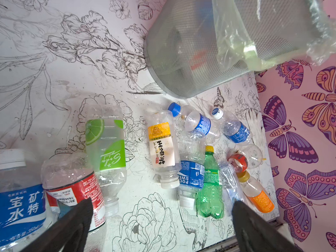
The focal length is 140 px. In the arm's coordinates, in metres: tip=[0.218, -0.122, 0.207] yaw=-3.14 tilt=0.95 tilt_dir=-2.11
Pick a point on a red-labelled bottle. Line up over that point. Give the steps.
Red-labelled bottle: at (74, 185)
Where the gripper would land: (104, 190)
Offset right in the picture ≈ -0.041 m
Offset up in the picture ≈ 0.010 m
Picture right, in the arm's axes = (cos(yaw), sin(yaw)) = (cos(-3.14), sin(-3.14)) = (-1.000, -0.002)
Picture up, in the arm's axes = (-sin(yaw), cos(yaw)) = (0.002, -1.000)
Move = offset right × picture right + offset up × picture up = -0.041 × (-1.000, -0.002) + 0.010 × (0.002, -1.000) = (0.041, -0.010) m
Goal = tip + move = (0.218, -0.122) + (0.041, -0.010) = (0.259, -0.132) m
Length of the move = √(0.041² + (-0.010)²) = 0.042 m
Lined up before moving (within 0.02 m)? 0.042 ≥ 0.02, so no
